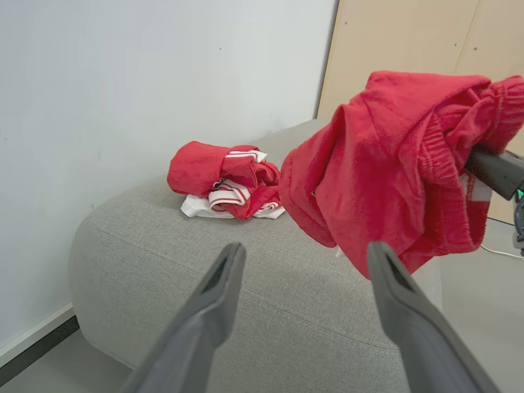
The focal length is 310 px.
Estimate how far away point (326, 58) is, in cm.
152.3
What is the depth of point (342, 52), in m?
1.424
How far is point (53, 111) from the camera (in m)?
0.468
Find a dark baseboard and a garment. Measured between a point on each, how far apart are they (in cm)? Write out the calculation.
Dark baseboard: at (30, 355), depth ≈ 55.4 cm
Garment: at (227, 175), depth ≈ 44.9 cm
Offset in the image plane ≈ 51.6 cm
Depth offset = 55.4 - 44.9 = 10.5 cm
Distance = √(offset in the image plane² + depth offset²) = √(51.6² + 10.5²) = 52.7 cm
